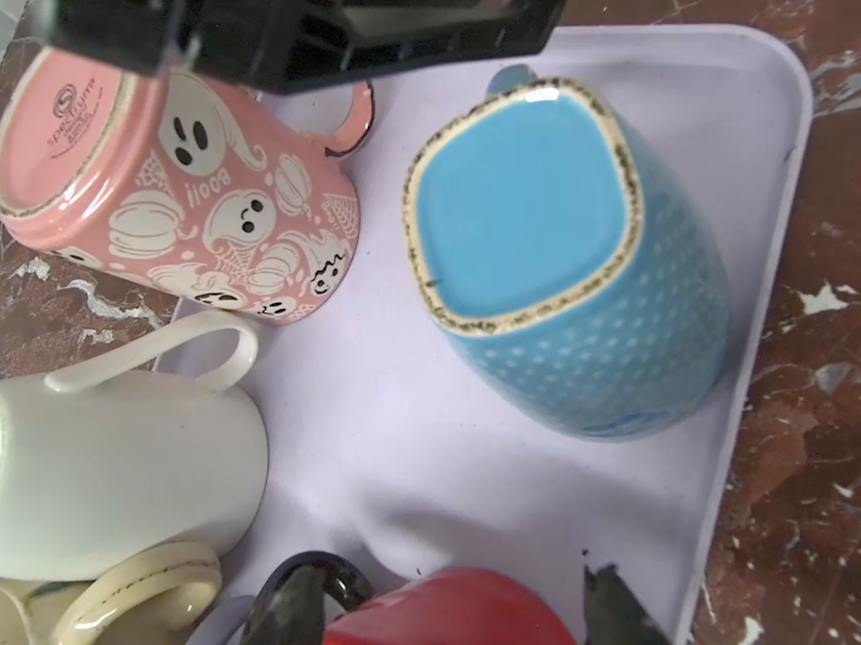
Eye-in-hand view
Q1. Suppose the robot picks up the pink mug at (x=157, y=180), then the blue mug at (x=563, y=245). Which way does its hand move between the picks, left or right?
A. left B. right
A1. B

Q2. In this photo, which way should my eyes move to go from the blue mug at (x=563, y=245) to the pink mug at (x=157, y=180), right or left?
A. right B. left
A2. B

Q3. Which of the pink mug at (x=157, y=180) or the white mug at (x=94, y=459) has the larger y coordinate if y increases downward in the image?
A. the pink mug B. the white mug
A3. B

